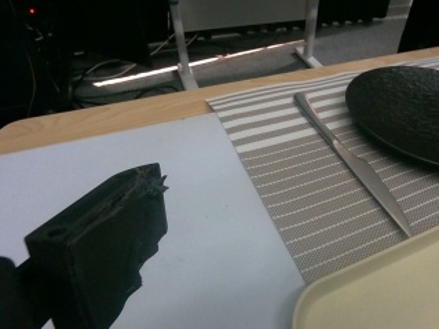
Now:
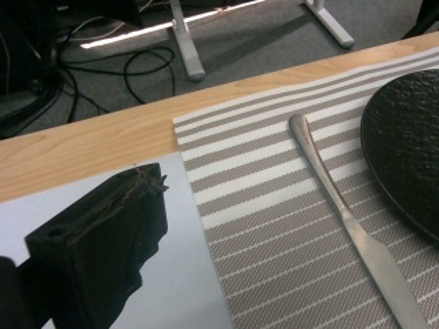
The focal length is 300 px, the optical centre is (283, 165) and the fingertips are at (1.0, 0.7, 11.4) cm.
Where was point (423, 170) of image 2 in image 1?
[390, 121]
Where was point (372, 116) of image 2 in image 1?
[353, 89]
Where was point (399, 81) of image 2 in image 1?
[372, 72]
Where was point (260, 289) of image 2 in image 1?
[280, 184]
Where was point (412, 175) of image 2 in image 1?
[382, 123]
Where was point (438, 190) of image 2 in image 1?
[401, 132]
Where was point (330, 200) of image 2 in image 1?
[326, 138]
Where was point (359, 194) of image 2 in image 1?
[347, 136]
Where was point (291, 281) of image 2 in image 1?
[300, 180]
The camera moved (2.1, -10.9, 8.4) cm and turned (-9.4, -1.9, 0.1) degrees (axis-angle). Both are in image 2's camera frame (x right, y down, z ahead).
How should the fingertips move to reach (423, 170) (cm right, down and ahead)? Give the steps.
Same point in image 1: (390, 121)
Lens distortion: small
Without the rotation = (390, 121) rotated by (9.4, 1.9, -0.1) degrees = (406, 68)
Parallax in y = 68 - 170 = -102 px
Pixels from centre = 68 - 165 = -97 px
Depth = (focal length × move down - pixels from centre × move ahead) / parallax = (300 × (-10.9) - (-97) × 8.4) / (-102) = (-3270 - (-814.8)) / (-102) = -2455.2 / (-102) = 24.1 cm
Right of the camera = (x - centre x) × depth / focal length = (423 - 283) × 24.1 / 300 = 11.2 cm
Down from the camera = (y - centre y) × depth / focal length = (170 - 165) × 24.1 / 300 = 0.4 cm
Offset = (right, down, depth) - fingertips = (11.2, 0.4, 24.1) - (1.0, 0.7, 11.4) = (10.2, -0.3, 12.7) cm
Between the fingers? no
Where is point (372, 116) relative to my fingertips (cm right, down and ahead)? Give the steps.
Same point in image 1: (353, 89)
Lens distortion: small
Without the rotation = (353, 89) rotated by (9.4, 1.9, -0.1) degrees = (368, 33)
Parallax in y = 33 - 116 = -83 px
Pixels from centre = 33 - 165 = -132 px
Depth = (focal length × move down - pixels from centre × move ahead) / parallax = (300 × (-10.9) - (-132) × 8.4) / (-83) = (-3270 - (-1108.8)) / (-83) = -2161.2 / (-83) = 26.0 cm
Right of the camera = (x - centre x) × depth / focal length = (372 - 283) × 26.0 / 300 = 7.7 cm
Down from the camera = (y - centre y) × depth / focal length = (116 - 165) × 26.0 / 300 = -4.2 cm
Offset = (right, down, depth) - fingertips = (7.7, -4.2, 26.0) - (1.0, 0.7, 11.4) = (6.7, -4.9, 14.6) cm
Between the fingers? no
